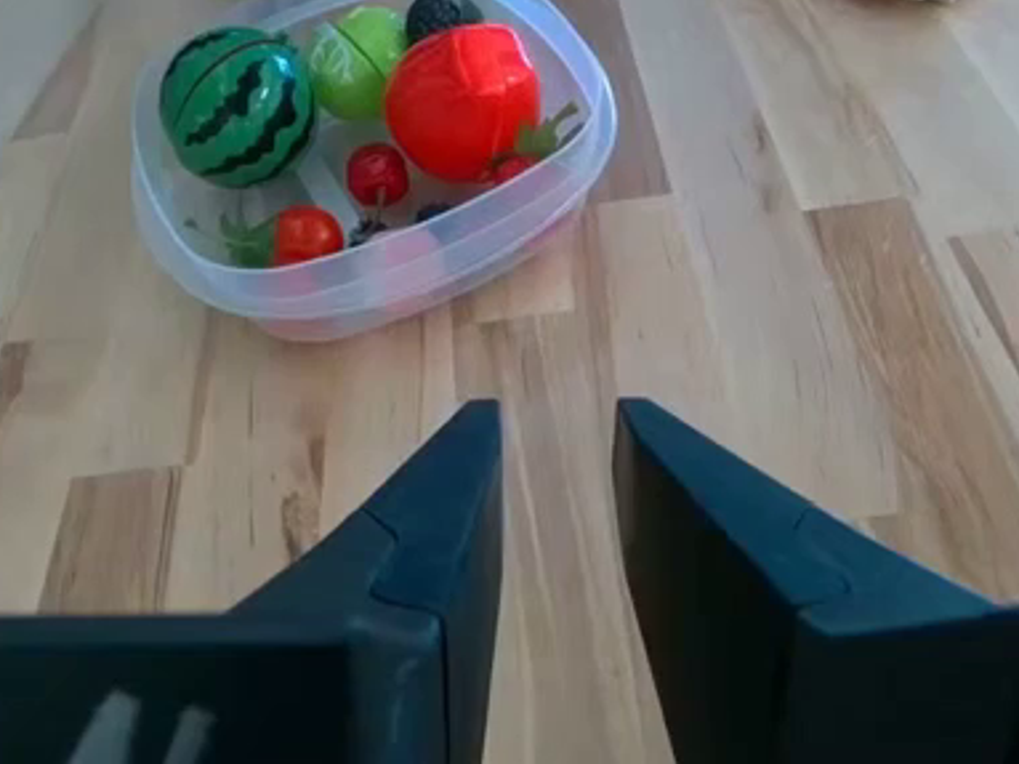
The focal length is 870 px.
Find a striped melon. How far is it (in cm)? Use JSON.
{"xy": [238, 107], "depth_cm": 29.9}
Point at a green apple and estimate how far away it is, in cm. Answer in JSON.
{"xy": [360, 41], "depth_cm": 31.7}
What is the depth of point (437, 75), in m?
0.296
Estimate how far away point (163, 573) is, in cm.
25.4
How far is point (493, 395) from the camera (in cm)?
27.9
